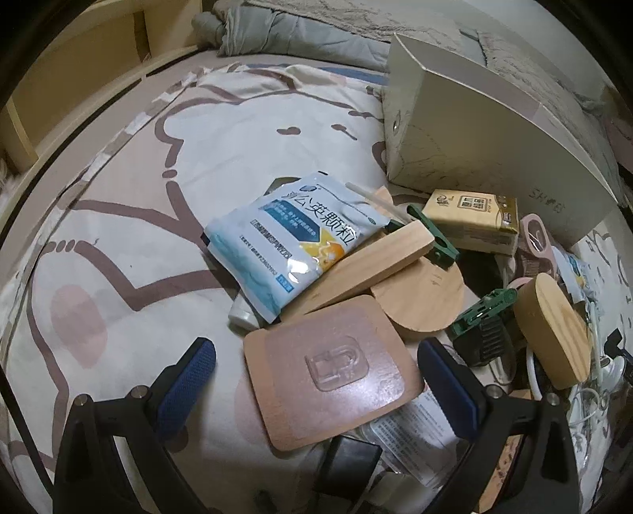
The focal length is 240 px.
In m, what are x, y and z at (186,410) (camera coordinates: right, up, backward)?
(-0.051, -0.055, -0.075)

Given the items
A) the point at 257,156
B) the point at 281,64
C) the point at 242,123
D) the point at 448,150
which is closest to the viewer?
the point at 448,150

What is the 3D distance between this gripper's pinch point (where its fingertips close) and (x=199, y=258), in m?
0.084

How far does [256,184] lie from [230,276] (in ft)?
0.266

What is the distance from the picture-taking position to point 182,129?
0.205 m

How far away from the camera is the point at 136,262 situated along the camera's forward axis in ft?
0.419

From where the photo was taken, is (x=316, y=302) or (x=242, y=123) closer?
(x=316, y=302)

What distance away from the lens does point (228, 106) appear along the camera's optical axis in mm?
244

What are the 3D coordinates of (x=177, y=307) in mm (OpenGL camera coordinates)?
(-79, -22, -125)

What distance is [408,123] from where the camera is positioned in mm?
149

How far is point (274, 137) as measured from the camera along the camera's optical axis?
0.219 meters

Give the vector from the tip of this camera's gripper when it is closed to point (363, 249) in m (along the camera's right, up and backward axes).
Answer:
(0.027, 0.046, -0.001)

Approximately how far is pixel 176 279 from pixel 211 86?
29.8 centimetres

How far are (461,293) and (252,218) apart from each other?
0.443 feet

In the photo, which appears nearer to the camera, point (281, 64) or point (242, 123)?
point (242, 123)

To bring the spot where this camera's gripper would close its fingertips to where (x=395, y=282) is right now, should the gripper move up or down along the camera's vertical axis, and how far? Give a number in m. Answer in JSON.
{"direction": "up", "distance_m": 0.028}

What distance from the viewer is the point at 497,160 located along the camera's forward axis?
0.481 feet

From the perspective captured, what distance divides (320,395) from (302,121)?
0.889 ft

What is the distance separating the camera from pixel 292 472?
90 millimetres

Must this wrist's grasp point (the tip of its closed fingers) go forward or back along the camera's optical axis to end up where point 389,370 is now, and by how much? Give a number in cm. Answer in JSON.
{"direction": "back", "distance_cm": 3.0}

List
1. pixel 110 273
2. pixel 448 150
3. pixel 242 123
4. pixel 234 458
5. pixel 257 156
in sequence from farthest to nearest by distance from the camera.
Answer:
pixel 242 123
pixel 257 156
pixel 448 150
pixel 110 273
pixel 234 458

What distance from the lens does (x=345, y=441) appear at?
85 millimetres

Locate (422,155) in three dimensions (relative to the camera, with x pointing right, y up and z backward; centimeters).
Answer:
(9.0, 9.6, -17.1)

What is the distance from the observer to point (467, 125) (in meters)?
0.131

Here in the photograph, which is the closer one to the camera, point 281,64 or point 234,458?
point 234,458

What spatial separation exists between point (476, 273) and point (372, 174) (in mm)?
125

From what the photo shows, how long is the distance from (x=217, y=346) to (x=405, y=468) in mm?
124
